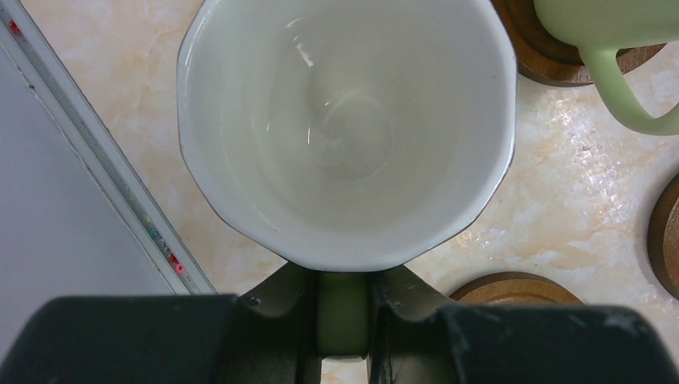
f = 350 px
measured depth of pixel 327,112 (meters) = 0.126
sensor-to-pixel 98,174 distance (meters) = 0.263
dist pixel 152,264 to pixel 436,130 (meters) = 0.263
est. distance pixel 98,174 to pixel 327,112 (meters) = 0.229
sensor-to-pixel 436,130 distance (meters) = 0.109
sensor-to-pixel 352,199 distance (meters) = 0.117
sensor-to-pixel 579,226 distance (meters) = 0.211
